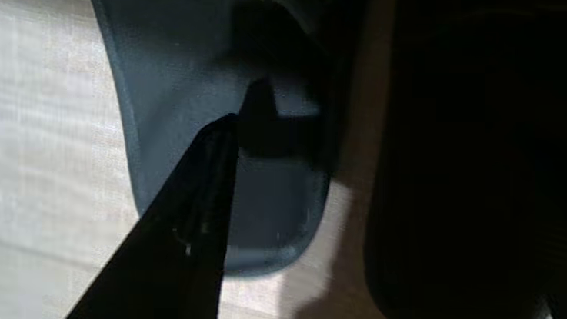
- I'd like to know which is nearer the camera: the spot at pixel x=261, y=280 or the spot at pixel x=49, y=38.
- The spot at pixel x=49, y=38.
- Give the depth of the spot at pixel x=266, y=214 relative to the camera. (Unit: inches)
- 7.3 inches.
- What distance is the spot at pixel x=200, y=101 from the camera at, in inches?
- 6.9 inches.
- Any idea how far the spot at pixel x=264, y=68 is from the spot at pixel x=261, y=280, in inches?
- 4.0 inches.
